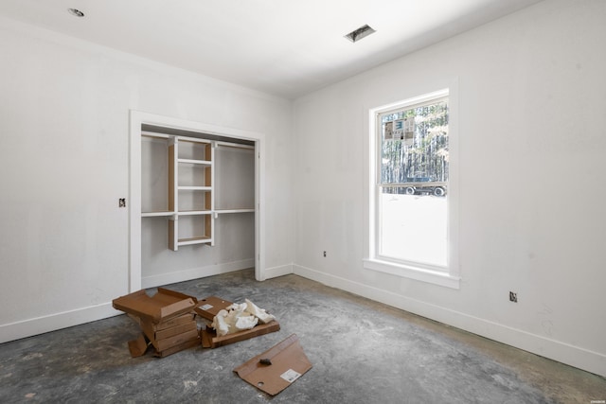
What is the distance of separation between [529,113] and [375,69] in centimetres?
180

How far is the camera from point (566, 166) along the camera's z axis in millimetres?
2266

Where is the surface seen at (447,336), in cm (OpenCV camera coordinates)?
(135, 126, 269)

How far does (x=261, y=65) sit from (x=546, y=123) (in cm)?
298

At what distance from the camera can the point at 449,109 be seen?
2938mm

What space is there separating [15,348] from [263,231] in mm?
2870

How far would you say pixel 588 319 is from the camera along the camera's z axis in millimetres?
2172

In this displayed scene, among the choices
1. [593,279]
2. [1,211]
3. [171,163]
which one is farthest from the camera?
[171,163]

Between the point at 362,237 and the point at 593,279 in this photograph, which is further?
the point at 362,237

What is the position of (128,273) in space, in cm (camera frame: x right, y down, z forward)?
(-199, 82, 327)

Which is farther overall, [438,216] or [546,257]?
[438,216]

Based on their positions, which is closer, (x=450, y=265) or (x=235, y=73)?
(x=450, y=265)

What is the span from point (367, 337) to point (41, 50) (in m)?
4.16

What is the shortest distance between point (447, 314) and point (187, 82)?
408cm

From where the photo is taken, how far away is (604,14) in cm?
211

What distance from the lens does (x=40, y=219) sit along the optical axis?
2.78 meters

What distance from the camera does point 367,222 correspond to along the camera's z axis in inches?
146

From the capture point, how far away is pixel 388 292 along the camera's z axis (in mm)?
3467

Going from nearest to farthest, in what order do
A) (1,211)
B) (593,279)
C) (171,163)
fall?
(593,279) → (1,211) → (171,163)

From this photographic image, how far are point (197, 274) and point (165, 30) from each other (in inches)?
132

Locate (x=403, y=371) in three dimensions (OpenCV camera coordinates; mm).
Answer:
(759, 1276, 2160)

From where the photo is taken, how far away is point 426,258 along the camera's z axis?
321cm

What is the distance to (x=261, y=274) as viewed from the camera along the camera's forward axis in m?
4.43
